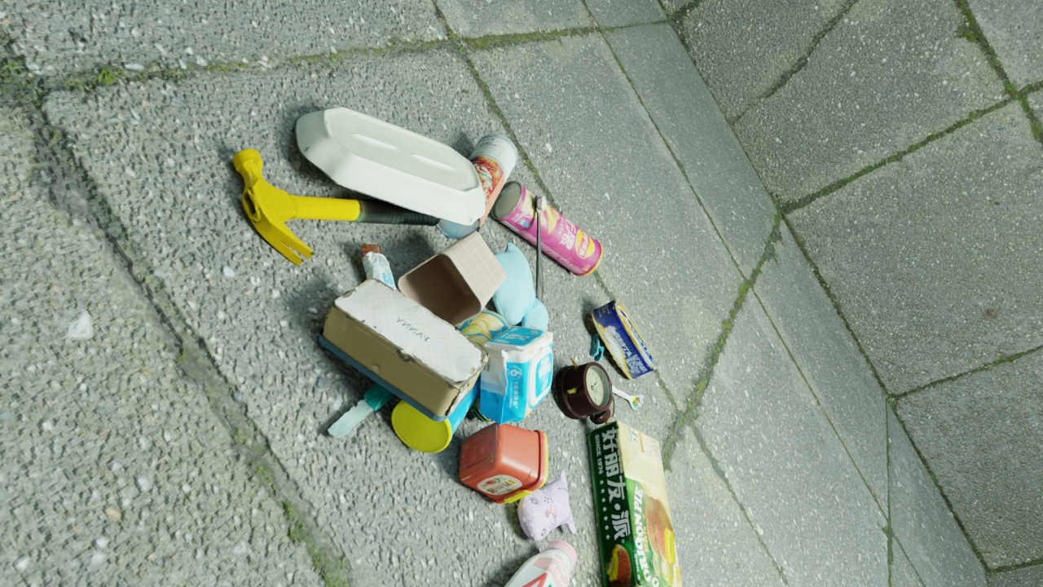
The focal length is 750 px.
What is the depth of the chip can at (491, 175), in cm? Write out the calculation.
Edge pixels: (505, 136), (449, 238)
Physical size parallel to the image plane ≈ 17.4 cm
Size in pixels = √((505 − 449)² + (238 − 136)²) = 116 px
Distance = focal length × physical size ÷ size in pixels = 750 × 17.4 ÷ 116 = 112.5 cm
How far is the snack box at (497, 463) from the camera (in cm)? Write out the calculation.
Edge pixels: (458, 463), (548, 463)
Physical size parallel to the image plane ≈ 10.6 cm
Size in pixels = 548 − 458 = 90 px
Distance = focal length × physical size ÷ size in pixels = 750 × 10.6 ÷ 90 = 88.3 cm
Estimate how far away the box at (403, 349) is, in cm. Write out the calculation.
Edge pixels: (333, 302), (470, 391)
Physical size parallel to the image plane ≈ 17.5 cm
Size in pixels = √((470 − 333)² + (391 − 302)²) = 163 px
Distance = focal length × physical size ÷ size in pixels = 750 × 17.5 ÷ 163 = 80.5 cm
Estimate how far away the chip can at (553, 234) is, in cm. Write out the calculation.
Edge pixels: (498, 195), (599, 264)
Physical size parallel to the image plane ≈ 20.1 cm
Size in pixels = √((599 − 498)² + (264 − 195)²) = 122 px
Distance = focal length × physical size ÷ size in pixels = 750 × 20.1 ÷ 122 = 123.6 cm
